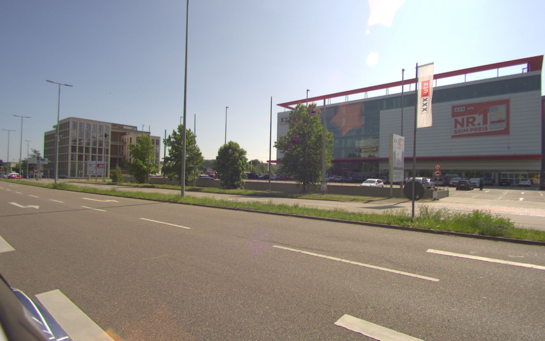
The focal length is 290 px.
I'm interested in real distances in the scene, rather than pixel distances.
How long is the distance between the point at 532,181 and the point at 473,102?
21.4m

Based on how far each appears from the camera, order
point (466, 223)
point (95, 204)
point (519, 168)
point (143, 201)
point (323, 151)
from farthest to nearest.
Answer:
point (519, 168) > point (323, 151) > point (143, 201) > point (95, 204) > point (466, 223)

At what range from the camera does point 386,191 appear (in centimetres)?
3269

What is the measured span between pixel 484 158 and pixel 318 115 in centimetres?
5306

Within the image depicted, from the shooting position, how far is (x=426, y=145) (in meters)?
78.1

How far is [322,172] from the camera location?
97.7ft

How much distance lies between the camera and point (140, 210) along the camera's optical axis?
12.6 metres

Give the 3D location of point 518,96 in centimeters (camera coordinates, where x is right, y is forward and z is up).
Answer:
(5556, 6613, 1623)

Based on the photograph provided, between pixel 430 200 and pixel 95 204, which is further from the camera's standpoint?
pixel 430 200

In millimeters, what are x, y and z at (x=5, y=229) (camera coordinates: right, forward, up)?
(-7437, 8028, -1603)

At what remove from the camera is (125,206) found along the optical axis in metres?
14.1

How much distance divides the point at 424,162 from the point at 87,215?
3251 inches

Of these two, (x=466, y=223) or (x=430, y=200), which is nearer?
(x=466, y=223)

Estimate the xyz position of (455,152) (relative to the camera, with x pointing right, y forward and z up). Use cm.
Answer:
(4604, 7375, 437)

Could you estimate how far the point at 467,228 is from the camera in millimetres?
7198

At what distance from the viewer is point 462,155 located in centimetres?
7266

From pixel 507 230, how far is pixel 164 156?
5174 centimetres

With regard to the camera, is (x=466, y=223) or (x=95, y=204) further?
(x=95, y=204)

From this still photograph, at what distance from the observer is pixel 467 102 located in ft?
237

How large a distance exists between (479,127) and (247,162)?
201ft

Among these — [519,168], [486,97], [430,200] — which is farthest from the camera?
[486,97]

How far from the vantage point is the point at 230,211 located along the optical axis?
11.7 metres

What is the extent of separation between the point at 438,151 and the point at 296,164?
60576 mm
